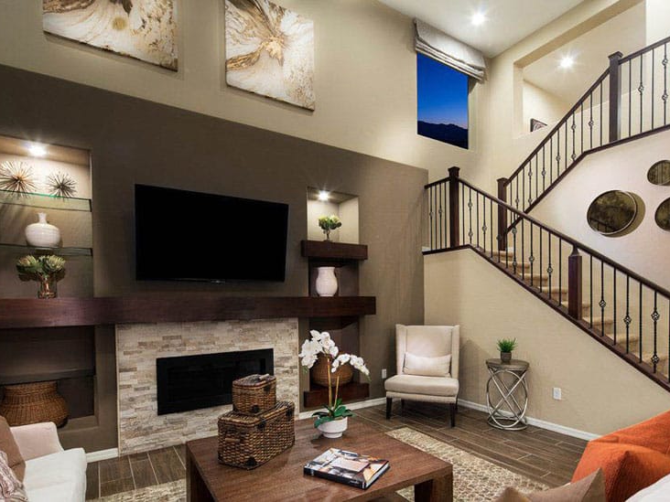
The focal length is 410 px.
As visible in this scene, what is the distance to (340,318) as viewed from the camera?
16.5 feet

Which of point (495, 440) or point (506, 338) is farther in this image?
point (506, 338)

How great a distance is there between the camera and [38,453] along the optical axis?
7.57ft

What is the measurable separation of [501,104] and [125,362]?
6673 mm

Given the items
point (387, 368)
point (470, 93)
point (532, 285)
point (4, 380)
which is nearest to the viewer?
point (4, 380)

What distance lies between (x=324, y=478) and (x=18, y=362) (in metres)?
2.89

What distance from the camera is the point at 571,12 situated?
5.89 m

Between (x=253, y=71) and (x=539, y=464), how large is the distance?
185 inches

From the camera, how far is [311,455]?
2.27 meters

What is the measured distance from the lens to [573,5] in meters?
5.79

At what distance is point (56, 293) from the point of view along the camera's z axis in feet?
11.0

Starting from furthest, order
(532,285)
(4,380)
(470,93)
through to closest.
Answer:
(470,93) → (532,285) → (4,380)

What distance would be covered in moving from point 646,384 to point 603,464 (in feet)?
8.75

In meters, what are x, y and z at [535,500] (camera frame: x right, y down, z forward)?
(0.50, 0.62, 1.00)

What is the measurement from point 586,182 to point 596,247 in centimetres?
83

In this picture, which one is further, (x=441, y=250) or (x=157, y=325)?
(x=441, y=250)

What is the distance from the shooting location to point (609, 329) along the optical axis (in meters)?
4.39

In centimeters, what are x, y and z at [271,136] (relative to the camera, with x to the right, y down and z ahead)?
(-70, -126, 446)

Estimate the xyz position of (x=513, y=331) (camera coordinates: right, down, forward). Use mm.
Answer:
(1923, 869, 4371)

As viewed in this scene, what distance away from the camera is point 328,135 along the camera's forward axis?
5.13m

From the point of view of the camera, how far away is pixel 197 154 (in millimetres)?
4019

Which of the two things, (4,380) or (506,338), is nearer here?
(4,380)

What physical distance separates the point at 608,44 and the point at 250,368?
315 inches
